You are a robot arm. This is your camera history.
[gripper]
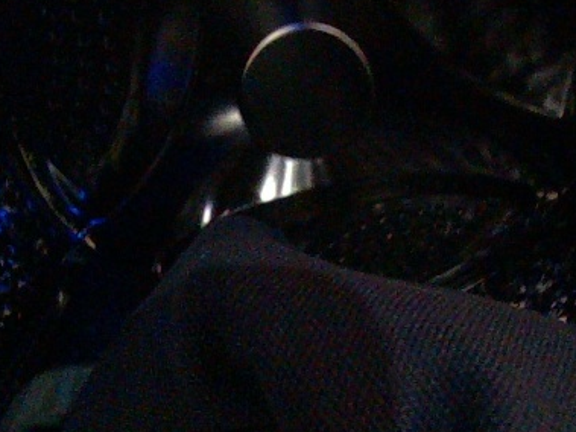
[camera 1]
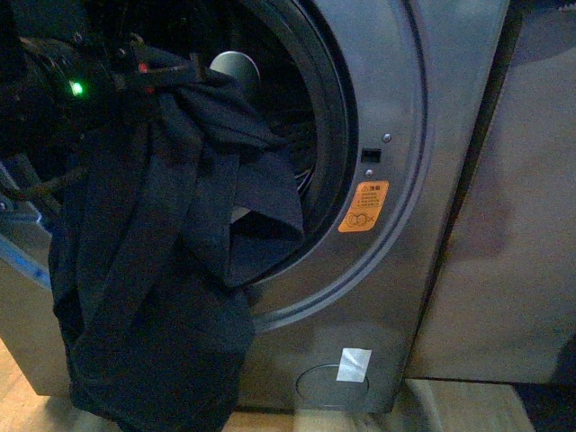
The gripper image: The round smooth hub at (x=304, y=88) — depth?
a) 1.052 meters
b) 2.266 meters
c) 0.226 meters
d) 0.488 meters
d
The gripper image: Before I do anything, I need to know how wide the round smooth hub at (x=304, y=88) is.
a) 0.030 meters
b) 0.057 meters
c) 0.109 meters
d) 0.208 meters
c
